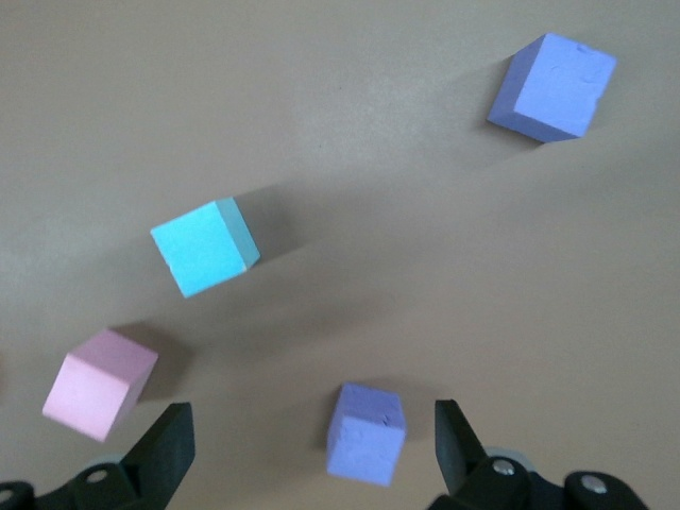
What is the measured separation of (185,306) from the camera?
0.40 m

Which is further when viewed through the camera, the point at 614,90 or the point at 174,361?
the point at 174,361

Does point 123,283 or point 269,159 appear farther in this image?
point 123,283

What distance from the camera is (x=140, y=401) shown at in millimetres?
425

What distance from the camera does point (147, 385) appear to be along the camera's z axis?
42.1 centimetres

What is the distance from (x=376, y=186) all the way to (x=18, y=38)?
0.34 m

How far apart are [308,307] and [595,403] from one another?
1.032ft

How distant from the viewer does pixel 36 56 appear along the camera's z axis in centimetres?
35.5

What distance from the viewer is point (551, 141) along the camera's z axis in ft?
1.21

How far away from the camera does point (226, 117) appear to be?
366mm

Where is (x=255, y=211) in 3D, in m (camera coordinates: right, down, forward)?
(-0.081, -0.042, 0.384)

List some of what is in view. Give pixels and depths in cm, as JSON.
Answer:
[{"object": "purple block", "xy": [367, 431], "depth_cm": 36.7}]

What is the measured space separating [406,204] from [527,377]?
21.9cm

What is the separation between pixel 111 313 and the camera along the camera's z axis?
405 millimetres

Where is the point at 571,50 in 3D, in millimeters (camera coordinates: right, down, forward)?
(170, -154, 303)

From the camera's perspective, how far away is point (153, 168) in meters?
0.38

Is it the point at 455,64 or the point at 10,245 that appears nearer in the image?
the point at 455,64

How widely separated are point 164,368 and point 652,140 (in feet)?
1.69
